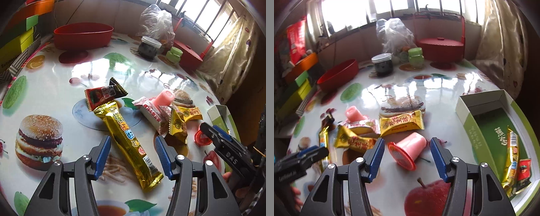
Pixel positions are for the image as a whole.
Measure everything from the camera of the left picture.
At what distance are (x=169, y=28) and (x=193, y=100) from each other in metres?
0.333

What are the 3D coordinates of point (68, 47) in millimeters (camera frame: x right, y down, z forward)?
(-179, -182, 203)

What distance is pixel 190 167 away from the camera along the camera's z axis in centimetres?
6.1

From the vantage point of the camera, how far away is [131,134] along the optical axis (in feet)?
0.409

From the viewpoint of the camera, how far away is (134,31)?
41.8 centimetres

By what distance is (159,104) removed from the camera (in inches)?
6.68

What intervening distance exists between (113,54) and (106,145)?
254 millimetres

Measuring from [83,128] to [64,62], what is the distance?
7.10 inches

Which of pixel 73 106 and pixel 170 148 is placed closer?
pixel 170 148

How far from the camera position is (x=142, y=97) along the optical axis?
18.6cm

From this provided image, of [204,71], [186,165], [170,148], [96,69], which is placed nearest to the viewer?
[186,165]

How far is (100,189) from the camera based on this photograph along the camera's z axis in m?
0.096

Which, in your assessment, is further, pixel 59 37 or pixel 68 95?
pixel 59 37

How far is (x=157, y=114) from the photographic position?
158mm

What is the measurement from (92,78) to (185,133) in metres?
0.199

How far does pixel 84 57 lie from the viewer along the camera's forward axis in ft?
0.704

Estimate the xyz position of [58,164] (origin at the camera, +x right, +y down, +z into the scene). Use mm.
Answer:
(-62, 44, 61)

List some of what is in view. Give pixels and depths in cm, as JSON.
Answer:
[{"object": "bench", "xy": [49, 86], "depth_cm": 14.2}, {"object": "red-and-black packet", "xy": [103, 95], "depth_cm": 14.9}, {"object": "long gold snack bar", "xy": [127, 138], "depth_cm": 12.0}, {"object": "upright-tilted pink jelly cup", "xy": [165, 97], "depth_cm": 15.9}, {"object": "pink-and-white wrapped snack", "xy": [152, 111], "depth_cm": 15.8}]
